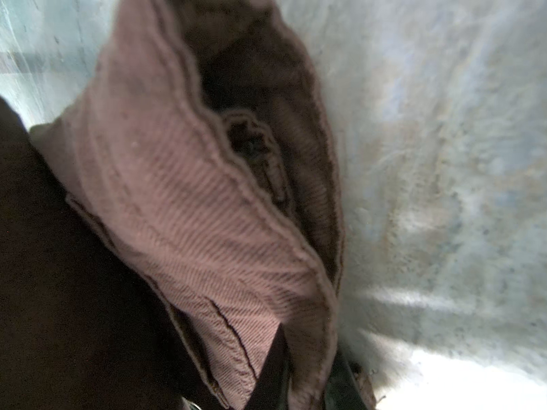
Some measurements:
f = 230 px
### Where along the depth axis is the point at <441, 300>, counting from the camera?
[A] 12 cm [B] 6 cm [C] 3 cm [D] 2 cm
[B] 6 cm

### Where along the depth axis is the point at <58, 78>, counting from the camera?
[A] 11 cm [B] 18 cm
[B] 18 cm

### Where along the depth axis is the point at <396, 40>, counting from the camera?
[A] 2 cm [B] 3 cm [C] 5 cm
[C] 5 cm

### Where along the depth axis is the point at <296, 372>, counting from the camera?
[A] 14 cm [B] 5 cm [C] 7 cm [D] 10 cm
[C] 7 cm

